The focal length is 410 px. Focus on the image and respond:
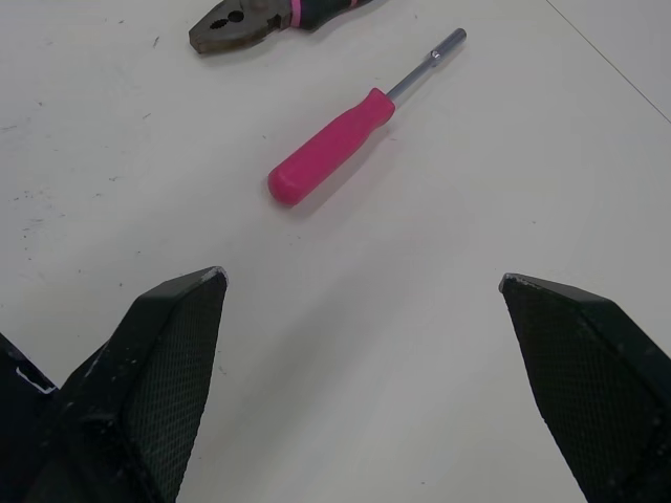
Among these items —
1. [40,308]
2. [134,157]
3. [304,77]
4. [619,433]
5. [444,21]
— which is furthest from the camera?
[444,21]

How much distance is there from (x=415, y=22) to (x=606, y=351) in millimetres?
258

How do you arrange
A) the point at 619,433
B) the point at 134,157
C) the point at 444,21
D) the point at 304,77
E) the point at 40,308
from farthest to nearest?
the point at 444,21 > the point at 304,77 > the point at 134,157 > the point at 40,308 > the point at 619,433

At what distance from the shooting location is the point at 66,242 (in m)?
0.191

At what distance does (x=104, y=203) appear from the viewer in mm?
198

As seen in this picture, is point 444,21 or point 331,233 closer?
point 331,233

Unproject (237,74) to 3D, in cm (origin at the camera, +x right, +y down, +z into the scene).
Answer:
(-5.6, -10.2, 22.8)

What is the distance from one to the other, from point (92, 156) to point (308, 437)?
174 millimetres

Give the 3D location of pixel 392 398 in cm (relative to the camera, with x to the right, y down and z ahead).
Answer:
(2.8, 7.2, 20.4)

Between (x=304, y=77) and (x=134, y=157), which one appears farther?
(x=304, y=77)

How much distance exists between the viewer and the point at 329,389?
200 millimetres

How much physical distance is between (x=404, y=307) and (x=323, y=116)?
0.117m

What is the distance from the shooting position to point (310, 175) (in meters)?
0.204

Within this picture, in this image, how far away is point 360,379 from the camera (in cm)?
20.4

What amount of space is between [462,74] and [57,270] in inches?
10.06

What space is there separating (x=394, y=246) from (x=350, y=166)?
0.052m

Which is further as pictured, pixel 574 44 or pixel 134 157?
pixel 574 44

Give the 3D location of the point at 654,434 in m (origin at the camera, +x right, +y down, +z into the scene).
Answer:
(0.051, 0.029, 0.065)

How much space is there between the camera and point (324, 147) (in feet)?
0.681

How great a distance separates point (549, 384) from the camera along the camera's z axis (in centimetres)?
8.1

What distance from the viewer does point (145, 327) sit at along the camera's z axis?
2.60 inches

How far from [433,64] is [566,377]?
0.230 m

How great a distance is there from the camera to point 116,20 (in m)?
0.219
